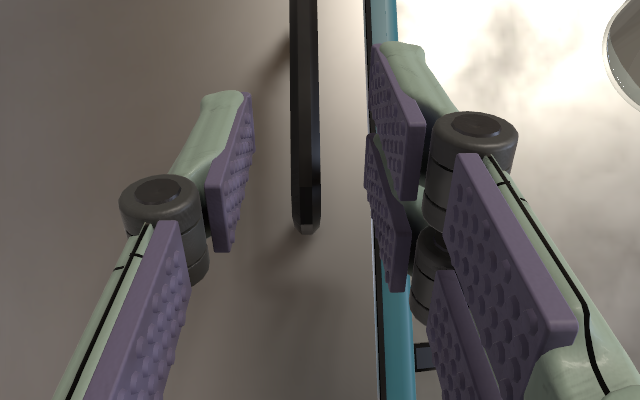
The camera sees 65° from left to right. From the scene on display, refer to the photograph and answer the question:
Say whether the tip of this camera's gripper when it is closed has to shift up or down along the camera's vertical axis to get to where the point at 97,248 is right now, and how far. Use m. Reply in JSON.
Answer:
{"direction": "down", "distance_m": 0.030}

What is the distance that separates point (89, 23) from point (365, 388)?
177 millimetres

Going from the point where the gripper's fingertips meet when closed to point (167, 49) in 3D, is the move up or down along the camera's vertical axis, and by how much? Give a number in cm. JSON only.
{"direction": "up", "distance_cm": 4.8}

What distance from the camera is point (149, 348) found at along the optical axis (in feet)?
0.245

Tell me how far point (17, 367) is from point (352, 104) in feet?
0.510

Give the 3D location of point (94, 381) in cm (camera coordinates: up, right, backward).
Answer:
(-2.3, -2.8, -6.3)

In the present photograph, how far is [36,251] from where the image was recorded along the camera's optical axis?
0.187m

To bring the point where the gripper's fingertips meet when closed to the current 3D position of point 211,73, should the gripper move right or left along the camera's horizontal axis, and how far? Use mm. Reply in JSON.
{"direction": "left", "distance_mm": 41}

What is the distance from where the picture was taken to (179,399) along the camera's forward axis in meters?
0.178

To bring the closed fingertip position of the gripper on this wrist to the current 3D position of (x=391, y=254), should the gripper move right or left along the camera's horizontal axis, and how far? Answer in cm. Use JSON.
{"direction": "right", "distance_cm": 1.8}

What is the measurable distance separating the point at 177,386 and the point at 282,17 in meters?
0.147

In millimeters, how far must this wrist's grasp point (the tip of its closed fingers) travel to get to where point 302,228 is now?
47

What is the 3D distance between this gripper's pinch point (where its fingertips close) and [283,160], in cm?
6.6

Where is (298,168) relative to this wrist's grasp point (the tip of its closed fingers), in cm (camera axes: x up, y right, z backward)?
(-0.3, -0.4, -2.5)

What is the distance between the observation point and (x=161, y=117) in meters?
0.197

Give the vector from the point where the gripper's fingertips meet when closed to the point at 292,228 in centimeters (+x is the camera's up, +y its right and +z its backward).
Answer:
(-2.3, -0.8, -6.0)

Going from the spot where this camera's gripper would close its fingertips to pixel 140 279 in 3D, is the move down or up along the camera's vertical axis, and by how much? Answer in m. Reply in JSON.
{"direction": "down", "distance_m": 0.025}

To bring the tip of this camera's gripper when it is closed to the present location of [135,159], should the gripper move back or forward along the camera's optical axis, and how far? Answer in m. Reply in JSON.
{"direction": "forward", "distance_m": 0.064}

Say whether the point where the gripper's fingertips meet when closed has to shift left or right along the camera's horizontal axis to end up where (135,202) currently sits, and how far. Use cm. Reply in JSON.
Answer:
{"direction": "left", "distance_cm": 3.2}

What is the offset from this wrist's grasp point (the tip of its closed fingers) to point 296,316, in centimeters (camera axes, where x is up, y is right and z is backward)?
(-5.5, -0.6, -5.4)
